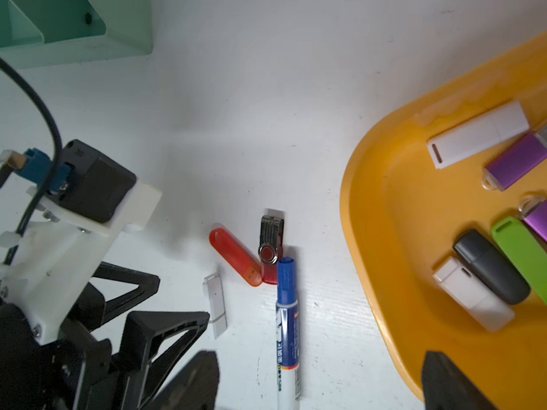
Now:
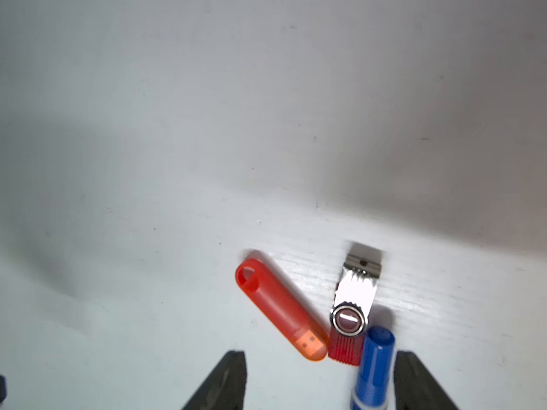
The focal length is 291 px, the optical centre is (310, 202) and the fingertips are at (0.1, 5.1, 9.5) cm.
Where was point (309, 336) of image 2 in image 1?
[251, 270]
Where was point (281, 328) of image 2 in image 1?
[236, 268]
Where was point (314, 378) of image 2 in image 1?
[261, 304]
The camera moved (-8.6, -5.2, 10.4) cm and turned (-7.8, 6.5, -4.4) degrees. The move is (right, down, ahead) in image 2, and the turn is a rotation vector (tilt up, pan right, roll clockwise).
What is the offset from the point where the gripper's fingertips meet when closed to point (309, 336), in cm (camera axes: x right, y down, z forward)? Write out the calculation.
In image 1: (251, 270)
Lens distortion: small
Corrected for the turn = (251, 270) rotated by (7.8, -6.5, 4.4) degrees = (214, 225)
Shift in y = 225 − 336 = -111 px
Pixels from centre = 225 − 202 = 23 px
Depth = (focal length × move down − pixels from centre × move ahead) ÷ shift = (291 × (-5.2) − 23 × 10.4) ÷ (-111) = (-1513.2 − 239.2) ÷ (-111) = -1752.4 ÷ (-111) = 15.8 cm
Right of the camera ≈ -0.1 cm
Down from the camera ≈ 6.8 cm
From the fingertips = (right, down, depth) − fingertips = (-0.1, 6.8, 15.8) − (0.1, 5.1, 9.5) = (-0.2, 1.7, 6.3) cm
Between the fingers? no
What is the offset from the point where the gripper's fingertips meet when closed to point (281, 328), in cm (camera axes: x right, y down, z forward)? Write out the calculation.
In image 1: (236, 268)
Lens distortion: small
Corrected for the turn = (236, 268) rotated by (7.8, -6.5, 4.4) degrees = (198, 222)
Shift in y = 222 − 328 = -106 px
Pixels from centre = 222 − 202 = 20 px
Depth = (focal length × move down − pixels from centre × move ahead) ÷ shift = (291 × (-5.2) − 20 × 10.4) ÷ (-106) = (-1513.2 − 208) ÷ (-106) = -1721.2 ÷ (-106) = 16.2 cm
Right of the camera ≈ -1.6 cm
Down from the camera ≈ 6.5 cm
From the fingertips = (right, down, depth) − fingertips = (-1.6, 6.5, 16.2) − (0.1, 5.1, 9.5) = (-1.7, 1.4, 6.7) cm
Between the fingers? no
